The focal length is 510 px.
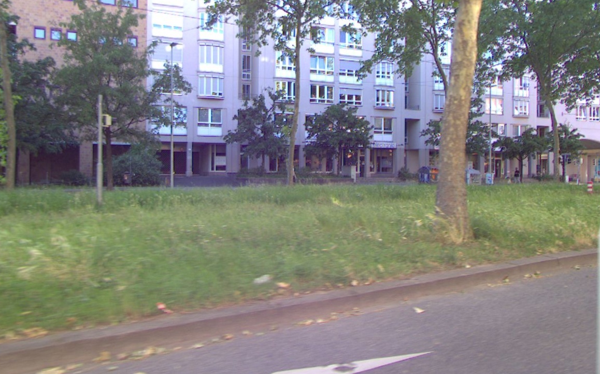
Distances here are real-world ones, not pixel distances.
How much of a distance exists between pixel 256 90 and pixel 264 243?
4063 centimetres

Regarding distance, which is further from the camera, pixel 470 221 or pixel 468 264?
pixel 470 221

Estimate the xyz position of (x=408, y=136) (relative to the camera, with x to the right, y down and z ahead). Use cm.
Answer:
(1156, -531, 5598)

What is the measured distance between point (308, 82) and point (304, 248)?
42.8 meters

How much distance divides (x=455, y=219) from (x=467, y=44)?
2938mm

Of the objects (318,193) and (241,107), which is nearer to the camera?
(318,193)

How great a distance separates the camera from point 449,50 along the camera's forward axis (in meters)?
9.14

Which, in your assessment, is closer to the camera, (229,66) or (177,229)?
(177,229)

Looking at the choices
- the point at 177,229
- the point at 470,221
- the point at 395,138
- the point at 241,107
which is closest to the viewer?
the point at 177,229

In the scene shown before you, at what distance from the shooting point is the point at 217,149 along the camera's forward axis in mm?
48058

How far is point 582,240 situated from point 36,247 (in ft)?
28.8

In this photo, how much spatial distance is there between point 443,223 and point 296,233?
2495 mm

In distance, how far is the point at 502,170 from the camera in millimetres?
59968

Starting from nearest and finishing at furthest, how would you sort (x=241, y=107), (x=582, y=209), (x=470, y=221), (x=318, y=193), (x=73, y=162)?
(x=470, y=221) → (x=582, y=209) → (x=318, y=193) → (x=241, y=107) → (x=73, y=162)

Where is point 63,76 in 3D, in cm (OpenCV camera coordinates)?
(-1269, -570, 2614)

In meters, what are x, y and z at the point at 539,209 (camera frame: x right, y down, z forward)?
(5.61, 0.48, 12.69)

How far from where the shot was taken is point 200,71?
1721 inches

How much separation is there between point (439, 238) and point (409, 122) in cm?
4871

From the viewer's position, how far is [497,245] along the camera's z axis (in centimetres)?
845

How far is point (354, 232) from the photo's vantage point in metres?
8.63

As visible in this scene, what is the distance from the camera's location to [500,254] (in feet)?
26.0

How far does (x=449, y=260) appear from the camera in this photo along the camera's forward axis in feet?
23.3

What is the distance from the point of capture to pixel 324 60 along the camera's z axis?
4953cm
